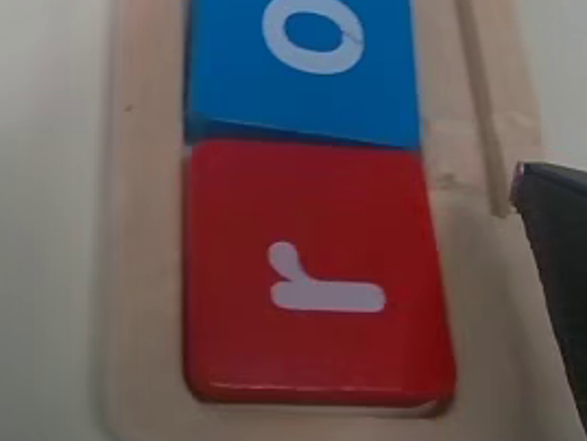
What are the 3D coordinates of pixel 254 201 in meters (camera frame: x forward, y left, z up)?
(0.104, 0.005, 0.002)

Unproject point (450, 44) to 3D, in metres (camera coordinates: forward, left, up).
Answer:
(0.133, -0.024, 0.027)

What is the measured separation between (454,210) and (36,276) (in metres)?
0.056

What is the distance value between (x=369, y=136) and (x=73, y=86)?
41mm

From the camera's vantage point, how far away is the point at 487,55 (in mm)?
133

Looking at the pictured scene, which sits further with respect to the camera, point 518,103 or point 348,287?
point 518,103

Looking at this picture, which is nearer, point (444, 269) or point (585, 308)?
point (585, 308)

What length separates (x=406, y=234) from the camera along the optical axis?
108 millimetres

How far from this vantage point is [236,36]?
4.36 inches

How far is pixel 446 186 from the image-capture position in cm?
12.4

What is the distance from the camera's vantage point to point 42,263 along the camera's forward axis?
0.107m

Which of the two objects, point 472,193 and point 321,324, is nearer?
point 321,324

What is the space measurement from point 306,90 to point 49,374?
0.047 meters

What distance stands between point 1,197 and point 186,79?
3.0 centimetres

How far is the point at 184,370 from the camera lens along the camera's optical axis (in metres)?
0.099

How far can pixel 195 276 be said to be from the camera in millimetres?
99

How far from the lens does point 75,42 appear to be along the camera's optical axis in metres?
0.120

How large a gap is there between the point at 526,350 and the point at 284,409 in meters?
0.034

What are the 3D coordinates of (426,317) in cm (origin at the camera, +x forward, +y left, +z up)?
(10.5, -1.5, -1.1)

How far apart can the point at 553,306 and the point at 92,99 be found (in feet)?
0.208

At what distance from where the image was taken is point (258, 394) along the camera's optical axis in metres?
0.097
